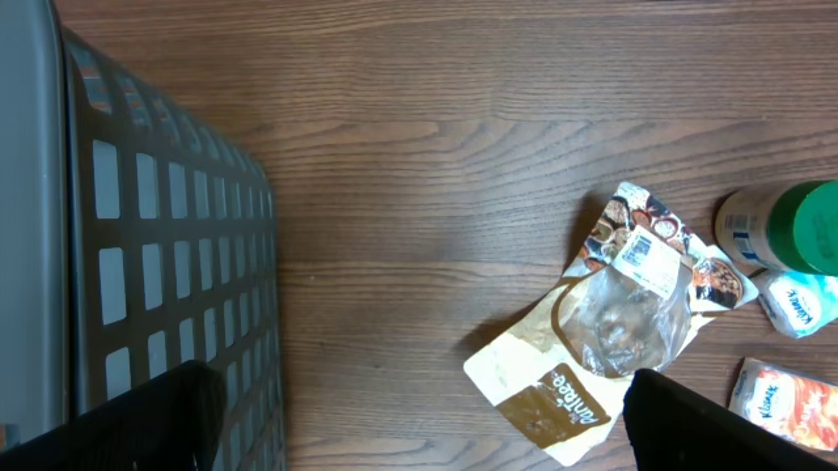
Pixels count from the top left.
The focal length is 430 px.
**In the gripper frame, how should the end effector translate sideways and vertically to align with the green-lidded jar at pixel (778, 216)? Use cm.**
right 24.9 and down 4.4

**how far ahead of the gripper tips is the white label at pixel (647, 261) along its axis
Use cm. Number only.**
21.0

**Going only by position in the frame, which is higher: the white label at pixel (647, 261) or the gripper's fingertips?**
the white label at pixel (647, 261)

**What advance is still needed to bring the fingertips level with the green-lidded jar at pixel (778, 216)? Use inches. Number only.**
7.8

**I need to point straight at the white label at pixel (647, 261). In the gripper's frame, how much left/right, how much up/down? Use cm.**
right 17.2 and down 8.5

